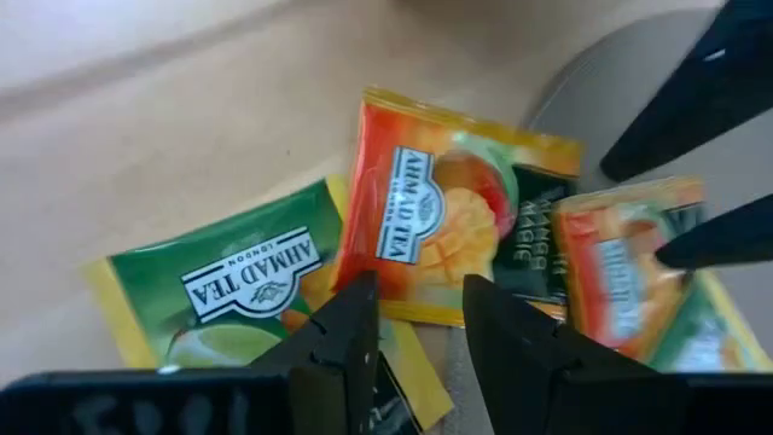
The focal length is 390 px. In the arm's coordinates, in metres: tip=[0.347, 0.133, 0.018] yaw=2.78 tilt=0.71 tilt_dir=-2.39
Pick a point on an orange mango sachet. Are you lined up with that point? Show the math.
Orange mango sachet: at (453, 218)
Where the gripper would land if it went straight down: (422, 290)
Offset right in the image ≈ 0.009 m
Offset up in the image ≈ 0.022 m
Image right, in the arm's axes = (cos(yaw), sin(yaw)) = (cos(2.78), sin(2.78)) = (-0.935, 0.354)
Image up, in the arm's axes = (-sin(yaw), cos(yaw)) = (-0.354, -0.935)
Move = offset right × image right + offset up × image up = 0.009 × (-0.935, 0.354) + 0.022 × (-0.354, -0.935) = (-0.016, -0.017) m
Goal = tip + move = (0.347, 0.133) + (-0.016, -0.017) = (0.331, 0.116) m
Distance to move = √((-0.016)² + (-0.017)²) = 0.023 m
Lined up (within 0.02 m)? 0.023 ≥ 0.02, so no
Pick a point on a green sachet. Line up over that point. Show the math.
Green sachet: at (230, 284)
Where the gripper would land if it went straight down: (422, 290)
Offset right in the image ≈ -0.052 m
Offset up in the image ≈ 0.001 m
Image right, in the arm's axes = (cos(yaw), sin(yaw)) = (cos(2.78), sin(2.78)) = (-0.935, 0.354)
Image up, in the arm's axes = (-sin(yaw), cos(yaw)) = (-0.354, -0.935)
Move = offset right × image right + offset up × image up = -0.052 × (-0.935, 0.354) + 0.001 × (-0.354, -0.935) = (0.048, -0.019) m
Goal = tip + move = (0.347, 0.133) + (0.048, -0.019) = (0.395, 0.114) m
Distance to move = √(0.048² + (-0.019)²) = 0.052 m
Lined up before the move (within 0.02 m)? 0.052 ≥ 0.02, so no
